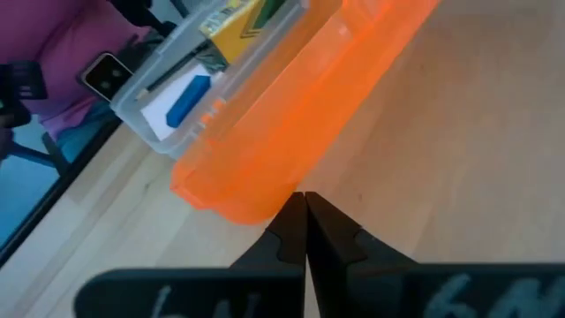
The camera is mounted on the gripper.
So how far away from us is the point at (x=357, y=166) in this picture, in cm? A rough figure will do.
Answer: The depth is 16 cm.
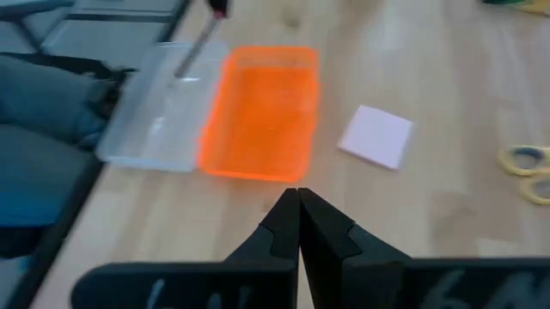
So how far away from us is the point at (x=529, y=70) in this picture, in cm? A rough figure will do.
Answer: The depth is 39 cm.
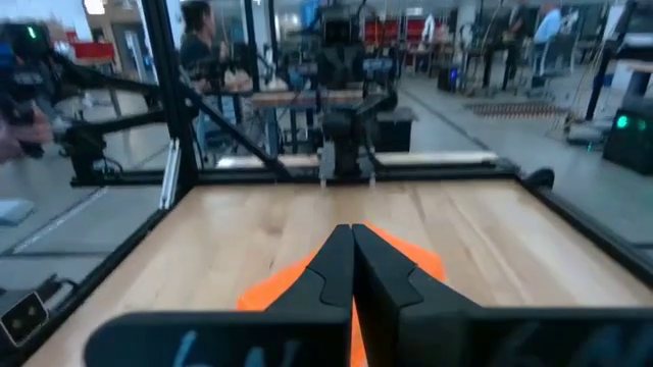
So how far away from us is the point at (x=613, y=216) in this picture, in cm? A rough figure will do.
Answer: The depth is 236 cm.
